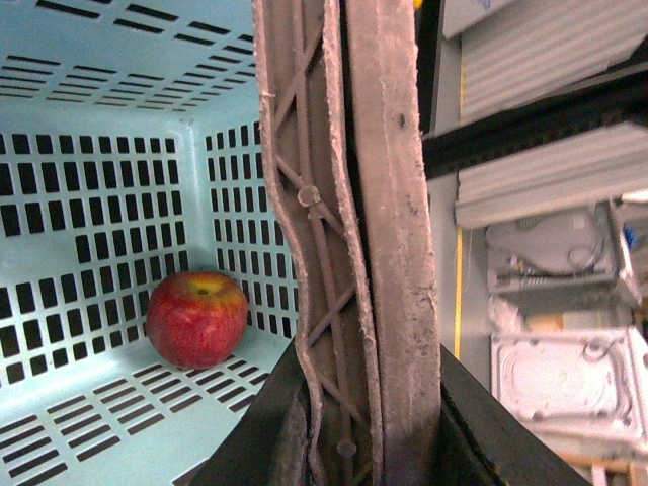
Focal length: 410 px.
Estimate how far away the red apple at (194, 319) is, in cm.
30.9
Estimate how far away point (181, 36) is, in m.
0.208
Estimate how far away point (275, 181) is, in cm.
7.8
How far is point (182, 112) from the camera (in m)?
0.313
